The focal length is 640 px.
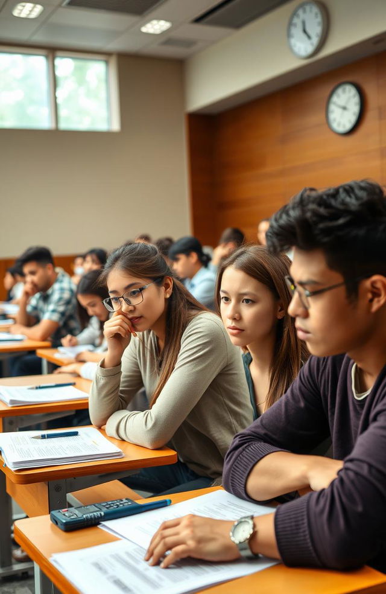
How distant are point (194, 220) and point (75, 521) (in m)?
8.03

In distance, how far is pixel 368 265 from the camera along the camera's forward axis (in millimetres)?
1089

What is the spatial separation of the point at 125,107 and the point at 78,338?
5435mm

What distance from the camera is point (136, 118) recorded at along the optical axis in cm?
877

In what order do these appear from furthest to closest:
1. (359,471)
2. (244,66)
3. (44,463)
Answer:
(244,66) > (44,463) > (359,471)

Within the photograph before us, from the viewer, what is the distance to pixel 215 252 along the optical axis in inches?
263

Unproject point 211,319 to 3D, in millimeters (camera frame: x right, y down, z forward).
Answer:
(61, 75, 2105)

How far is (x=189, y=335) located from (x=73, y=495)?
625mm

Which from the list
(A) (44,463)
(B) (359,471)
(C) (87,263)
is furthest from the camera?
(C) (87,263)

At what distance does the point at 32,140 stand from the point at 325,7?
4.04m

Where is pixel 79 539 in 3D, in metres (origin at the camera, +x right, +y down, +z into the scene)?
(-0.21, 0.45, 1.18)

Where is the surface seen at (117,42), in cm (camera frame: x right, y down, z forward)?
(-93, -316, 792)

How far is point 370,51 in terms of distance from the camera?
6.14m

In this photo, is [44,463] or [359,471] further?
[44,463]

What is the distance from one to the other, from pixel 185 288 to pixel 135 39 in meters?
6.36

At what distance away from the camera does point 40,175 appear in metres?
8.32

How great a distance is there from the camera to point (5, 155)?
8.09 metres

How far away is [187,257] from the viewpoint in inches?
215

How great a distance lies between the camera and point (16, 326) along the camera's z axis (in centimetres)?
496

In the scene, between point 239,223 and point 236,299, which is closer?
point 236,299

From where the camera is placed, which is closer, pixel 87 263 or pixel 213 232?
pixel 87 263

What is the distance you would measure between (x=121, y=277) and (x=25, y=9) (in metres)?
5.58

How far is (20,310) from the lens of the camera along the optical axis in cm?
516
